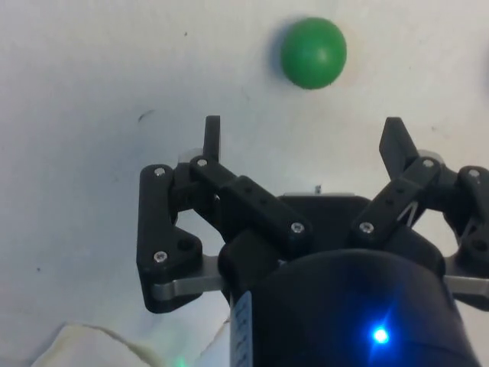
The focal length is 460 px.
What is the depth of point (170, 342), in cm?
55.0
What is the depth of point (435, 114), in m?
0.359
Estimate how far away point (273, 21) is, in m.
0.311
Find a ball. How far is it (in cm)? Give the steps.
Position in the image: (313, 52)
Edge pixels: (289, 80), (332, 23)
Size in pixels = √((332 - 289)² + (80 - 23)²) = 71 px
Physical size ≈ 4.3 cm
Distance from the camera = focal length × physical size / size in pixels = 460 × 4.3 / 71 = 27.9 cm
